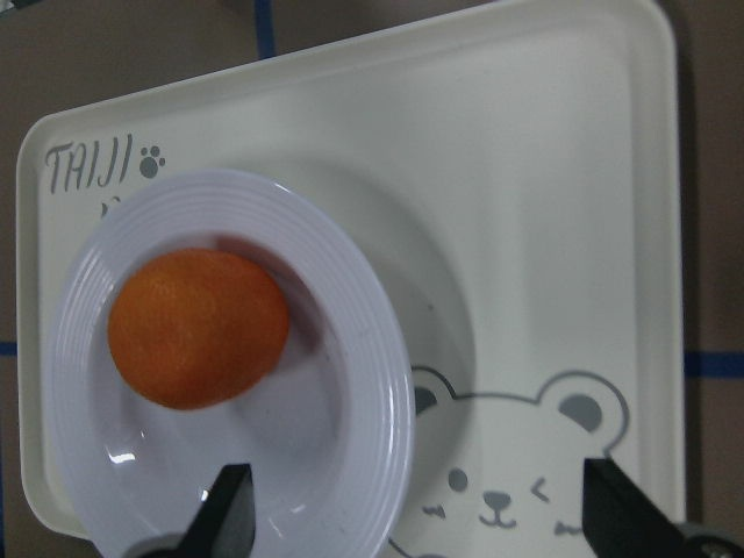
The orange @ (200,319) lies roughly 11.0 cm from the fingertips.
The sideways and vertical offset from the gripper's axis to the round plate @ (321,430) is 3.8 cm left and 2.4 cm down.
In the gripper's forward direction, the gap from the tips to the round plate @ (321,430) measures 10.0 cm.
